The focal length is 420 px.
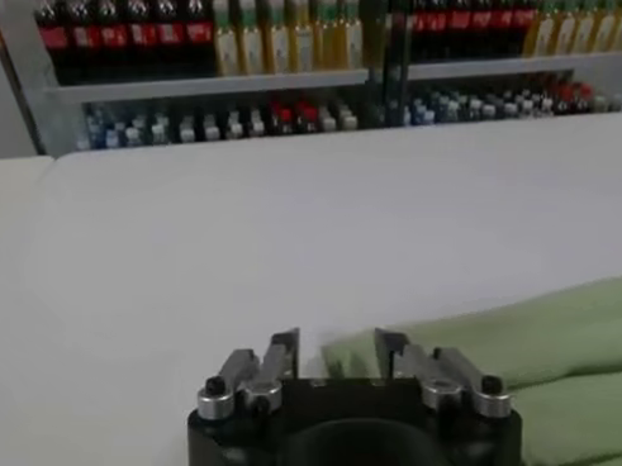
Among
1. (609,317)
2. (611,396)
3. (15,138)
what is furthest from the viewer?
(15,138)

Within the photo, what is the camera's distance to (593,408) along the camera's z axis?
0.228 m

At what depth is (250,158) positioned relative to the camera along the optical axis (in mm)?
512

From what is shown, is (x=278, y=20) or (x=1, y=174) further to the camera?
(x=278, y=20)

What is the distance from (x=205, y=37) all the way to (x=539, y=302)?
3.657 ft

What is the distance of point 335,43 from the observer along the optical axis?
3.993 ft

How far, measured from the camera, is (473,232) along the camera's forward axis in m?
0.380

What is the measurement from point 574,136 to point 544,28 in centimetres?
96.9

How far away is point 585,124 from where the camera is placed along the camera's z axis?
0.609 m

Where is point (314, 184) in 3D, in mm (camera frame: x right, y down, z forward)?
(4, -53, 455)

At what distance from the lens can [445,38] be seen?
4.182ft

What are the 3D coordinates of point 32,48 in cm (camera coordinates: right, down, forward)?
(-71.5, -47.2, 107.5)

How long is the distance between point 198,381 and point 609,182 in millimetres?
475

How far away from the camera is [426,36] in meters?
1.256

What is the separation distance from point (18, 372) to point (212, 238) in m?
0.170

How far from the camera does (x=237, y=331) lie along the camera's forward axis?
281 millimetres

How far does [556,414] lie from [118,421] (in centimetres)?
24.1

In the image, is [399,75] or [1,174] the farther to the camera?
[399,75]

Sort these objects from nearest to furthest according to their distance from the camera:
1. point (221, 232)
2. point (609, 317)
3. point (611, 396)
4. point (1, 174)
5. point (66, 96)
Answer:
1. point (611, 396)
2. point (609, 317)
3. point (221, 232)
4. point (1, 174)
5. point (66, 96)

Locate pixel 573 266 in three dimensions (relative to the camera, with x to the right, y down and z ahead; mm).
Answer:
(214, 27, 337)

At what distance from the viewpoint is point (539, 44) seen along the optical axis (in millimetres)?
1332

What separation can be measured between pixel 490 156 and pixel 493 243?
7.70 inches

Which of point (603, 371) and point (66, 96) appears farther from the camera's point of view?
point (66, 96)
